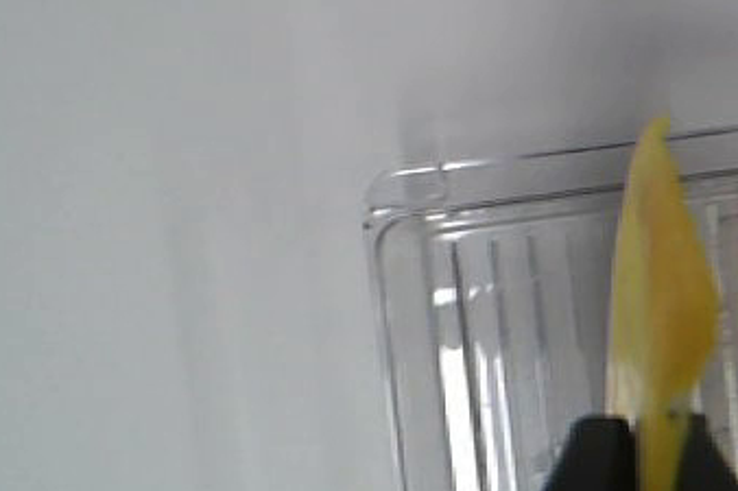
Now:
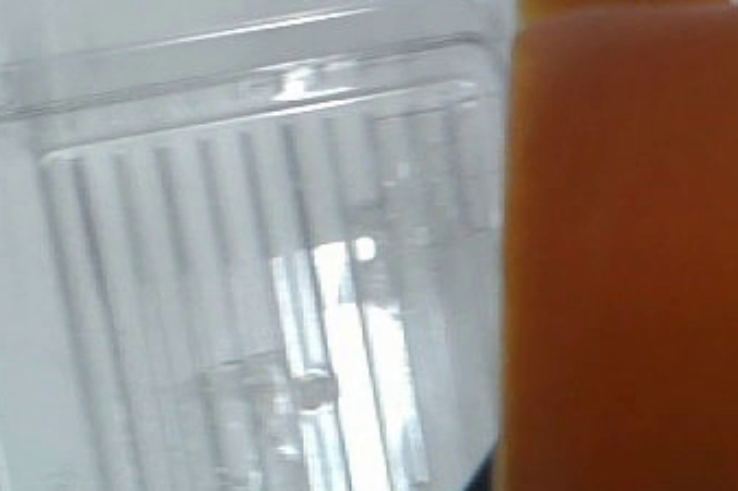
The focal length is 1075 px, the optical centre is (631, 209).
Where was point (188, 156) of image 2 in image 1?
[557, 245]
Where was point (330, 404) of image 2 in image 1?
hidden
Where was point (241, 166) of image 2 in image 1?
[600, 260]
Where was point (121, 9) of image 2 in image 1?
[509, 115]
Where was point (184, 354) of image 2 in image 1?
[538, 430]
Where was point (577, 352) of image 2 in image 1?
moved
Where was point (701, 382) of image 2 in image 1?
moved
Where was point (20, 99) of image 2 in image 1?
[418, 190]
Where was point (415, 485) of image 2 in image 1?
out of view
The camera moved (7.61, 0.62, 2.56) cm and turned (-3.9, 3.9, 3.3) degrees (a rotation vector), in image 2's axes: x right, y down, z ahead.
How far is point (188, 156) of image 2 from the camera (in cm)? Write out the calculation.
In image 1: (557, 245)
Lens distortion: small
Corrected for the turn = (557, 245) rotated by (3.9, -3.9, -3.3) degrees = (483, 178)
Shift in x = 483 - 188 = 295 px
Pixels from centre = 483 - 631 = -148 px
Depth = (focal length * move right - pixels from centre * move ahead) / shift = (1075 * 7.61 - (-148) * 2.56) / 295 = (8180.75 - (-378.88)) / 295 = 8559.63 / 295 = 29.0 cm
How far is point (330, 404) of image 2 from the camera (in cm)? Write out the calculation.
In image 1: hidden, so can't triangulate
Depth ~ 30.4 cm
